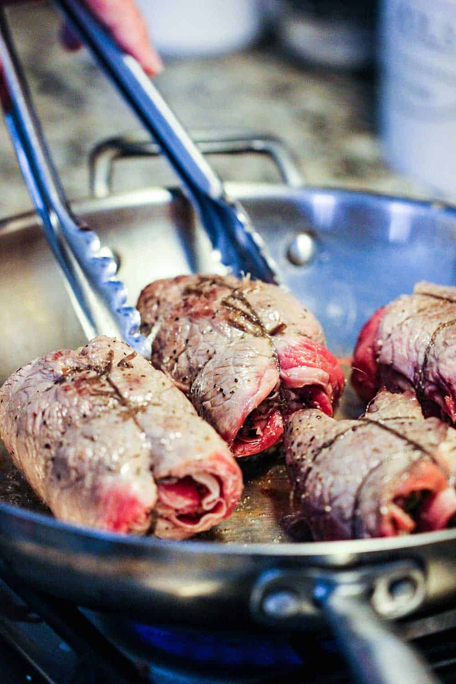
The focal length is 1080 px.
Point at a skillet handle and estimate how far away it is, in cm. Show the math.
Location: (202, 141)
Edge pixels: (89, 157), (290, 151)
Span in the image = sqrt((290 - 89)^2 + (157 - 151)^2) = 201 px
Real span ≈ 11.5 cm
Distance = focal length * real span / span in the image = 1080 * 11.5 / 201 = 61.8 cm
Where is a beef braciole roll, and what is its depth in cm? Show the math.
Location: (240, 354)
Edge pixels: (146, 288), (330, 413)
Span in the image = sqrt((330 - 146)^2 + (413 - 288)^2) = 222 px
Real span ≈ 10.0 cm
Distance = focal length * real span / span in the image = 1080 * 10.0 / 222 = 48.6 cm
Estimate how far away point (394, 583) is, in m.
0.365
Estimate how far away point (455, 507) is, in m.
0.400
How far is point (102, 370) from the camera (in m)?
0.453
